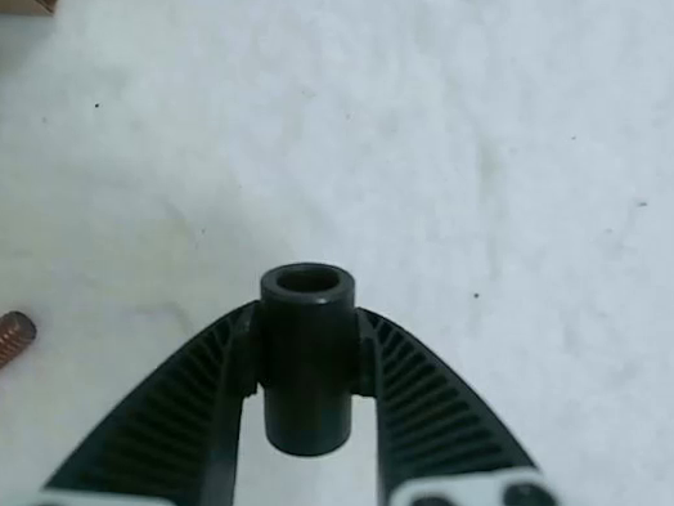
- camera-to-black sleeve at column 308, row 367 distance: 11.7 centimetres.
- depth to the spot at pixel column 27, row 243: 14.4 centimetres.
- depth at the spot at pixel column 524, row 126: 14.8 centimetres.
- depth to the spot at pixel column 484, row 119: 14.7 centimetres.
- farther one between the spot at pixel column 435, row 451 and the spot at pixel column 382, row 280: The spot at pixel column 382, row 280.
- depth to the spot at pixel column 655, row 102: 14.9 centimetres.
